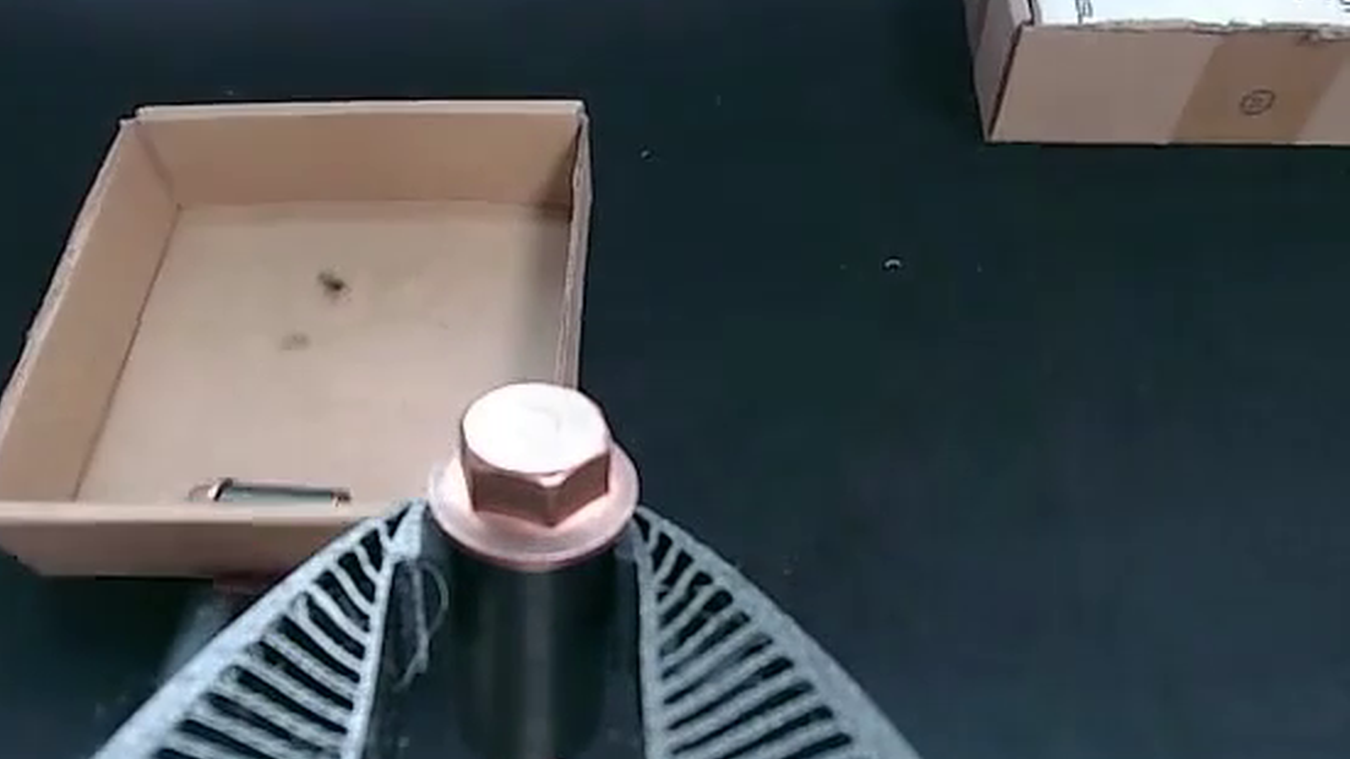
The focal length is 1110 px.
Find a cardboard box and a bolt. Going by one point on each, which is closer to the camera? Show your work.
Cardboard box: at (368, 373), depth ~ 36.8 cm
Bolt: at (537, 463), depth ~ 11.3 cm
Compare the depths: 11.3 < 36.8
Answer: bolt
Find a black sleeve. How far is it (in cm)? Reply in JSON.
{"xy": [527, 669], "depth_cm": 12.4}
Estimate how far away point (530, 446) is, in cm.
11.6
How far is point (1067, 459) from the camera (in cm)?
31.9
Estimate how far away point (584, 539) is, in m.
0.116
